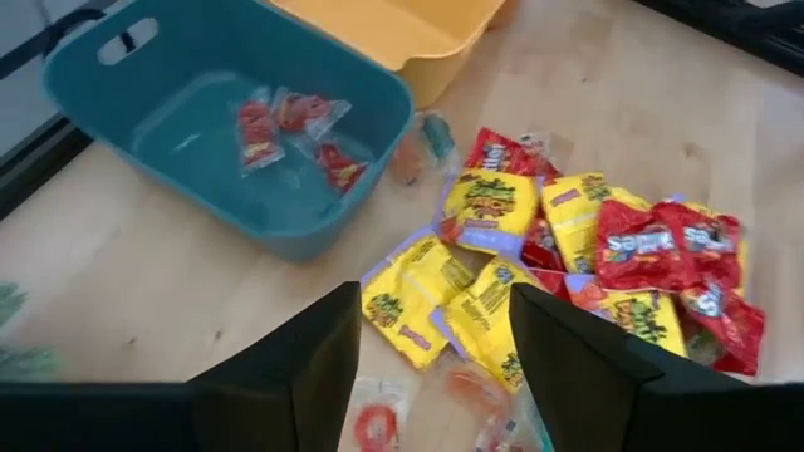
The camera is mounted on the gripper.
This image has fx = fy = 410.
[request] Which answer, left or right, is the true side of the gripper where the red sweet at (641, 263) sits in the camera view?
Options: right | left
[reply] right
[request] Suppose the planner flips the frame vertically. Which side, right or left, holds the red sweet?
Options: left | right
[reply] right
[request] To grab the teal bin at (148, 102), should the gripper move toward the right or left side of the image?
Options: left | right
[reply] left
